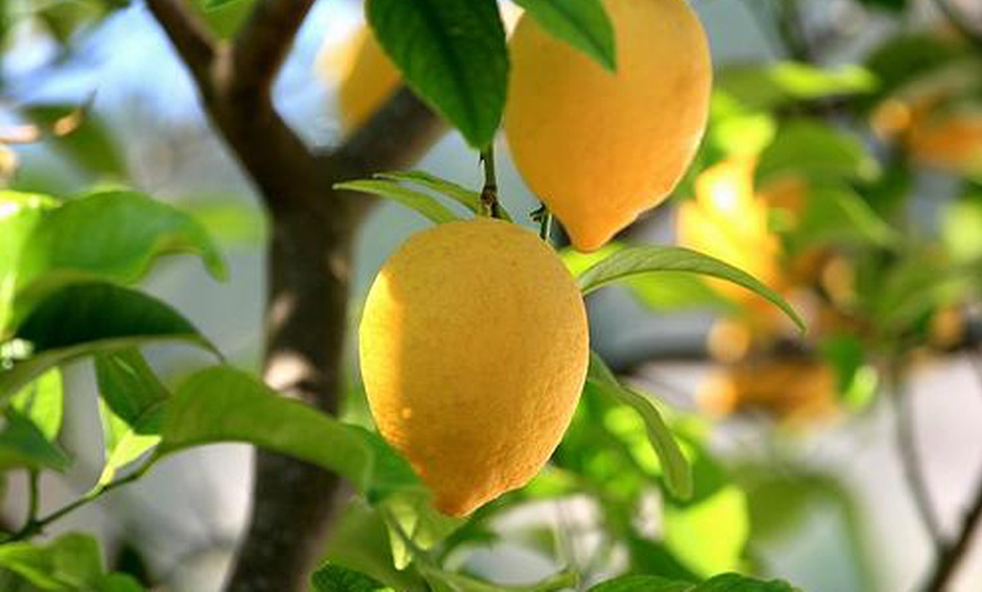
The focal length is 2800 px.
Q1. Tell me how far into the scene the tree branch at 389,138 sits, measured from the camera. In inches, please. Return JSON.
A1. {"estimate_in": 45.9}

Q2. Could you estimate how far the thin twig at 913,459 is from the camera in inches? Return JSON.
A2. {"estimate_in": 59.2}

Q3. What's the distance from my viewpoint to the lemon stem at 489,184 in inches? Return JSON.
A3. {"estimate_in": 33.5}

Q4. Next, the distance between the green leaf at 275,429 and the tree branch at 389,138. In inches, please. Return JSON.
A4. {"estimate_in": 15.9}

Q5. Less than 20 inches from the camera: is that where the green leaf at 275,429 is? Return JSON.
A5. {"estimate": false}

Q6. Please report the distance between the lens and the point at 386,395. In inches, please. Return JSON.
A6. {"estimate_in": 31.2}

